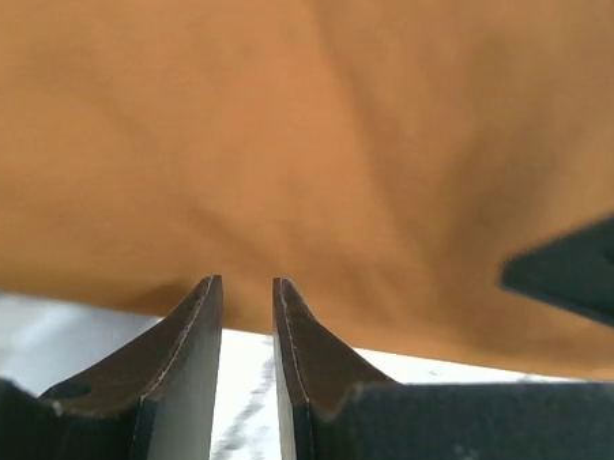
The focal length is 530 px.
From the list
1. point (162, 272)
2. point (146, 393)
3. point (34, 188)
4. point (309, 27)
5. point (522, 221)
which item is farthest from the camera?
point (522, 221)

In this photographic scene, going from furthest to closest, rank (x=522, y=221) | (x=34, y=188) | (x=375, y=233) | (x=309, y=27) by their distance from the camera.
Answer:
(x=522, y=221) → (x=375, y=233) → (x=309, y=27) → (x=34, y=188)

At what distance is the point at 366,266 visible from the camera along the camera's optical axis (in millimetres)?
218

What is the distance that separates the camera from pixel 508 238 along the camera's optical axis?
273mm

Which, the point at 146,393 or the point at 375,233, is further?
the point at 375,233

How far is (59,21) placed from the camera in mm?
146

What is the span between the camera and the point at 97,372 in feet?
0.269

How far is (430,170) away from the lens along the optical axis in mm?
239

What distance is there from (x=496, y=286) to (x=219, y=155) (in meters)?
0.160

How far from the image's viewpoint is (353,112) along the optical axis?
0.695 feet

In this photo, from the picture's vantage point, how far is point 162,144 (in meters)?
0.166

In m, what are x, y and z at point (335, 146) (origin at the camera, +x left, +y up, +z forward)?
(-0.011, 0.032, 0.207)

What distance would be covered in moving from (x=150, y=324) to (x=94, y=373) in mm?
86

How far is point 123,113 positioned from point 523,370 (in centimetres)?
23.5

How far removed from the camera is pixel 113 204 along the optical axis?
6.19 inches

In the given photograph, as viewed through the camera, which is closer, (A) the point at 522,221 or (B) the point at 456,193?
(B) the point at 456,193

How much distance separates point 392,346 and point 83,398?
175 millimetres

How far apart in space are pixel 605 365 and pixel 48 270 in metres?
0.319

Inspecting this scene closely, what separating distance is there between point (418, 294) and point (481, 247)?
47 mm

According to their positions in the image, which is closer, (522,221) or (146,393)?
(146,393)

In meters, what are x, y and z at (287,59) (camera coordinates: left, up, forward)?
(0.007, 0.062, 0.193)

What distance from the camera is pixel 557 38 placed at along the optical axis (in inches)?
11.60

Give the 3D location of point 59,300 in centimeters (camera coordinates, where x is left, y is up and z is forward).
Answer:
(7.1, -2.0, 14.9)
